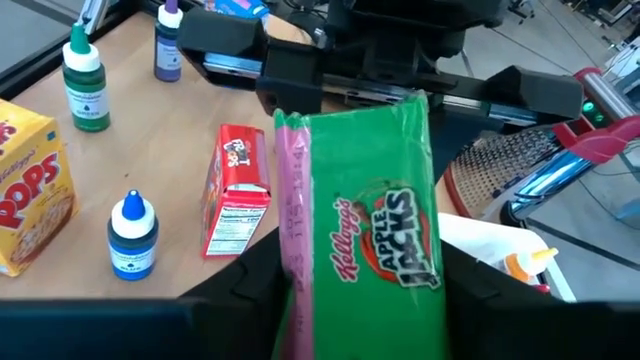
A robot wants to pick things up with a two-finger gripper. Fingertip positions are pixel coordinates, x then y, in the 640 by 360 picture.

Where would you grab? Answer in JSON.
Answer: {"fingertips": [[31, 48], [125, 63]]}

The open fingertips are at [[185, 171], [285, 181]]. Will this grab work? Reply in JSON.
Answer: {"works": true}

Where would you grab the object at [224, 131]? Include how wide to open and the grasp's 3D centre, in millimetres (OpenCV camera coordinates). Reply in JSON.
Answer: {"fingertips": [[202, 174], [272, 179]], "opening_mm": 60, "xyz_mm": [-69, -1, 283]}

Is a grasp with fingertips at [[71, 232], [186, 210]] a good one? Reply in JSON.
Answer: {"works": true}

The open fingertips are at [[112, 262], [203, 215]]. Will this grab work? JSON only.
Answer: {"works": false, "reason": "misses"}

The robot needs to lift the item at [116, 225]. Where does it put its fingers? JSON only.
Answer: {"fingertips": [[82, 246], [177, 201]]}

